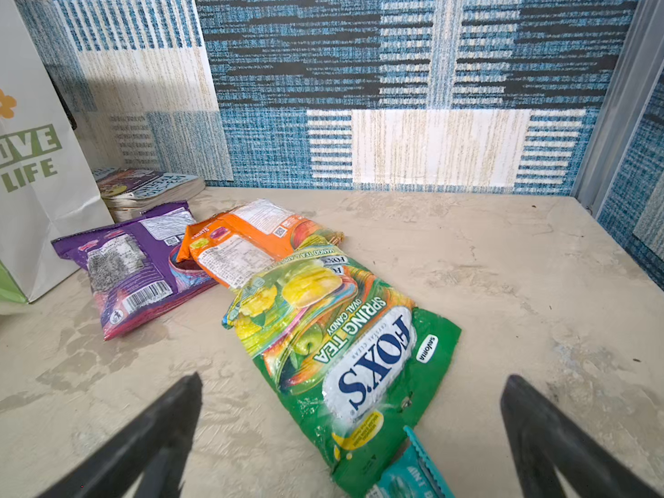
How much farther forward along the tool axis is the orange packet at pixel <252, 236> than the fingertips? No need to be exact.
23 cm ahead.
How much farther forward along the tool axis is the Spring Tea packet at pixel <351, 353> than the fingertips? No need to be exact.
9 cm ahead.
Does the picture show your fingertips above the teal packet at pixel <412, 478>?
Yes.
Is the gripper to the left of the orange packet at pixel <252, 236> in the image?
No
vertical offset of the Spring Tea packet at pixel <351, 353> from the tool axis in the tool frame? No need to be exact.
Go 8 cm down.
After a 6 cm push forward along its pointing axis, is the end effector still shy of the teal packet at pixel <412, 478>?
No
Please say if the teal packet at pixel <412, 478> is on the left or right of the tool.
I'm going with right.
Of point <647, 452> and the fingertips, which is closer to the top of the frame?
The fingertips are nearer the top of the frame than point <647, 452>.
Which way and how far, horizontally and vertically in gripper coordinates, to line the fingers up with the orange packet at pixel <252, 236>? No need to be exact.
You'd move 10 cm left and 7 cm down.
